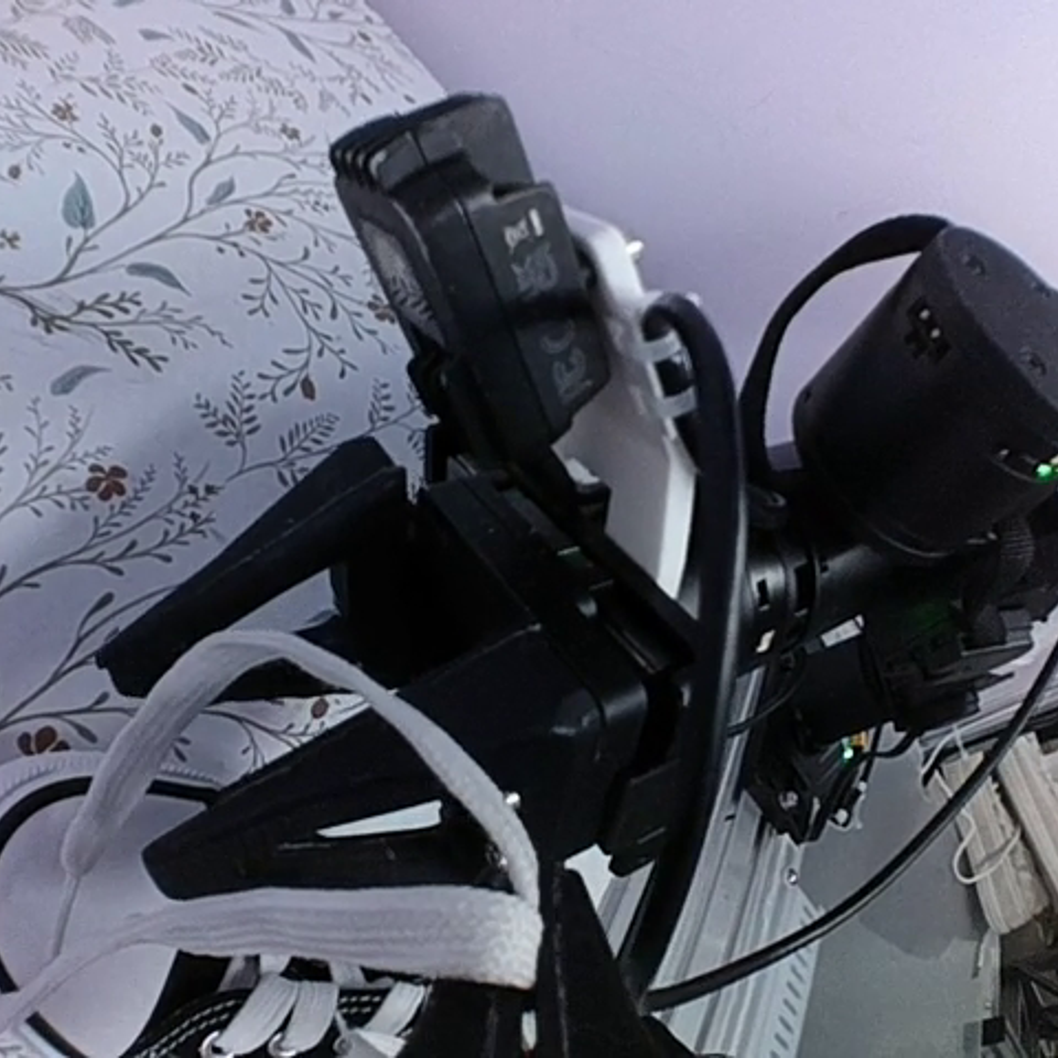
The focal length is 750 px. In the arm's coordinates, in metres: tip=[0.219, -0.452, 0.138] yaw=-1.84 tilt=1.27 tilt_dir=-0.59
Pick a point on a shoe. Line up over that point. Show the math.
Shoe: at (84, 964)
Going straight down, the gripper lands at: (180, 933)
Gap right in the image ≈ -0.037 m
Gap up in the image ≈ -0.015 m
Image right, in the arm's axes = (cos(yaw), sin(yaw)) = (cos(-1.84), sin(-1.84)) = (-0.266, -0.964)
Image up, in the arm's axes = (-sin(yaw), cos(yaw)) = (0.964, -0.266)
Move = gap right · image right + gap up · image up = -0.037 · (-0.266, -0.964) + (-0.015) · (0.964, -0.266) = (-0.005, 0.040) m
Target = tip + move = (0.219, -0.452) + (-0.005, 0.040) = (0.214, -0.412) m
Distance to move = √((-0.005)² + 0.040²) = 0.040 m
Lined up already (within 0.02 m)? 0.040 ≥ 0.02, so no
